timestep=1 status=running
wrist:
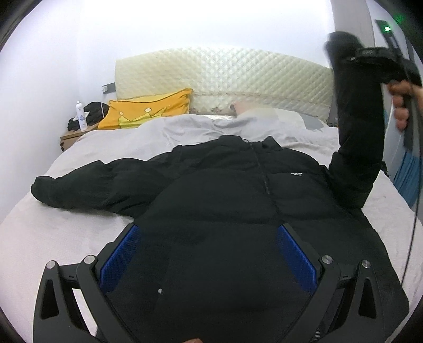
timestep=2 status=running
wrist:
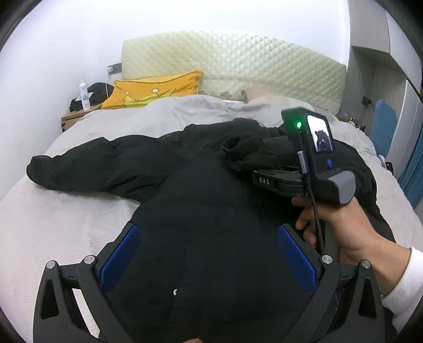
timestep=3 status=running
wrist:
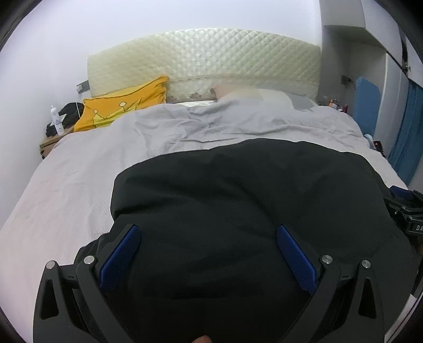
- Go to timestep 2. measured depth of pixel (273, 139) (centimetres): 30.3
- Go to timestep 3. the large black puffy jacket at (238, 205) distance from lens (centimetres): 12.9
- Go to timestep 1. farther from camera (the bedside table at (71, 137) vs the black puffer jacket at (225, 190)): bedside table
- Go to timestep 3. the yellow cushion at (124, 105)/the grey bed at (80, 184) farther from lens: yellow cushion
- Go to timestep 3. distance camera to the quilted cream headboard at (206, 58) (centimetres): 84.5
